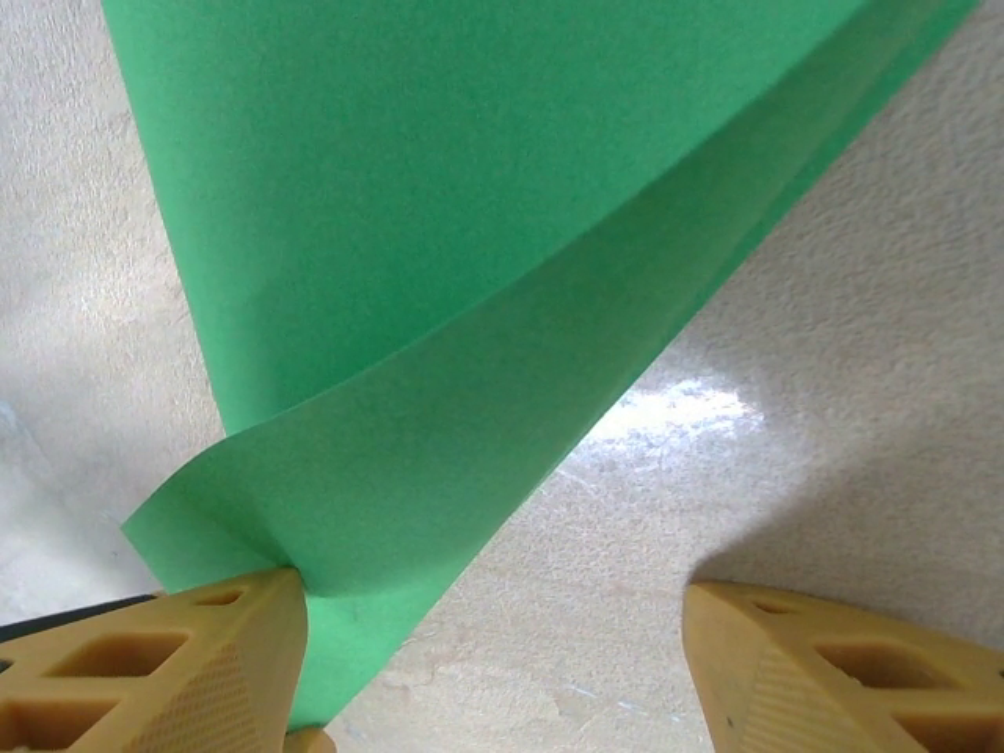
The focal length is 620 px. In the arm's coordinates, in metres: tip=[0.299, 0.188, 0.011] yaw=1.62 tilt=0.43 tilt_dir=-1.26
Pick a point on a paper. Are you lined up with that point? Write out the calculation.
Paper: pixel (471, 312)
Spot straight below the gripper: (516, 570)
Gap right in the image: about -0.006 m
Gap up in the image: about 0.045 m
Image right, in the arm's axes = (cos(yaw), sin(yaw)) = (cos(1.62), sin(1.62)) = (-0.049, 0.999)
Image up, in the arm's axes = (-sin(yaw), cos(yaw)) = (-0.999, -0.049)
Move = gap right * image right + gap up * image up = -0.006 * (-0.049, 0.999) + 0.045 * (-0.999, -0.049) = (-0.045, -0.008) m
Target = tip + move = (0.299, 0.188) + (-0.045, -0.008) = (0.254, 0.180) m
Distance to move = sqrt((-0.045)^2 + (-0.008)^2) = 0.046 m
Lined up (within 0.02 m)? 0.046 >= 0.02, so no
